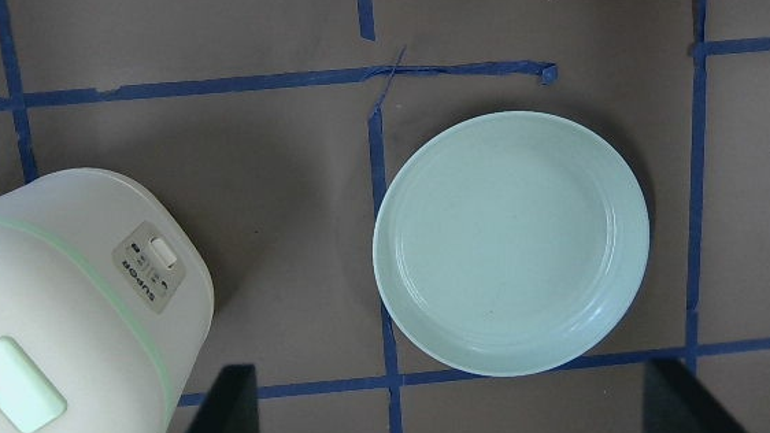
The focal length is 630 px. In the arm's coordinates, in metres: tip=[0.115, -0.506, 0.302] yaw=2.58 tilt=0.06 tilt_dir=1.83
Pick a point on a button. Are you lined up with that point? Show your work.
Button: at (163, 251)
Spot straight below the gripper: (398, 173)
Offset right in the image: about -0.146 m
Offset up in the image: about -0.034 m
Image right, in the arm's axes = (cos(yaw), sin(yaw)) = (cos(2.58), sin(2.58)) = (-0.846, 0.533)
Image up, in the arm's axes = (-sin(yaw), cos(yaw)) = (-0.533, -0.846)
Move = offset right * image right + offset up * image up = -0.146 * (-0.846, 0.533) + (-0.034) * (-0.533, -0.846) = (0.142, -0.049) m
New position = tip + move = (0.115, -0.506) + (0.142, -0.049) = (0.257, -0.555) m
Length of the move = sqrt(0.142^2 + (-0.049)^2) = 0.150 m
Lined up (within 0.02 m)? 0.150 >= 0.02, so no
